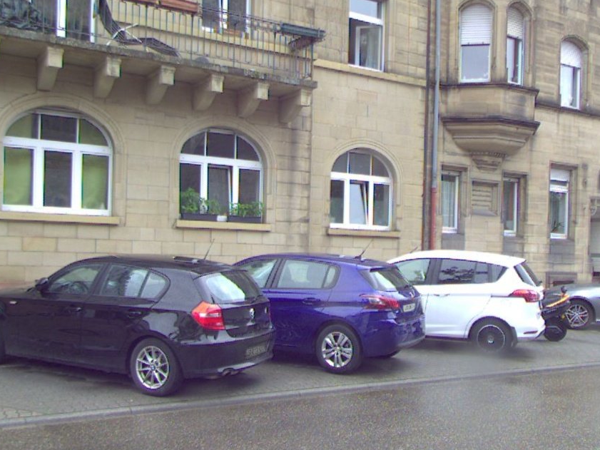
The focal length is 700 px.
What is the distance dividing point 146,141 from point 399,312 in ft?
22.2

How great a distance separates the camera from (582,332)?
13.8 m

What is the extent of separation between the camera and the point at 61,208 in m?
13.1

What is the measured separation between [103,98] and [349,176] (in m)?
6.49

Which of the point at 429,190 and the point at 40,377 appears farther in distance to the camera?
the point at 429,190

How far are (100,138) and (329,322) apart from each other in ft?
23.4

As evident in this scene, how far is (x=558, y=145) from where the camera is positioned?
68.5 ft

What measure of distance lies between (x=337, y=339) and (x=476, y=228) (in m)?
11.0

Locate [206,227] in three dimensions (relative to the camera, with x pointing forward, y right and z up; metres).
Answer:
(14.39, -1.92, -0.06)

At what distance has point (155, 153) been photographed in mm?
13853

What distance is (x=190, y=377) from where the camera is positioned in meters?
8.00

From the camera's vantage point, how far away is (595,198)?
72.4ft

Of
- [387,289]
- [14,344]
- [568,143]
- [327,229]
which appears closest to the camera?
[14,344]

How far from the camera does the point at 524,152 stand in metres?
20.2

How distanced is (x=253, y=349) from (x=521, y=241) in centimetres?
1396

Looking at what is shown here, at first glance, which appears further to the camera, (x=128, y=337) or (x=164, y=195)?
(x=164, y=195)

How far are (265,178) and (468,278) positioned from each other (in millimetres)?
5626

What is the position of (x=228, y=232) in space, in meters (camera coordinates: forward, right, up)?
(14.66, -1.49, -0.17)

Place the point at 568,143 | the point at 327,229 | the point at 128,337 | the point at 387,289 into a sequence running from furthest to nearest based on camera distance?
the point at 568,143
the point at 327,229
the point at 387,289
the point at 128,337

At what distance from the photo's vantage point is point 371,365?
30.5ft

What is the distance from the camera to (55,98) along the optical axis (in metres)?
12.8

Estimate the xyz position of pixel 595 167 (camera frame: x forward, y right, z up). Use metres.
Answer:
(22.93, 9.56, 1.77)

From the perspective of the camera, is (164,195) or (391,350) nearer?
(391,350)
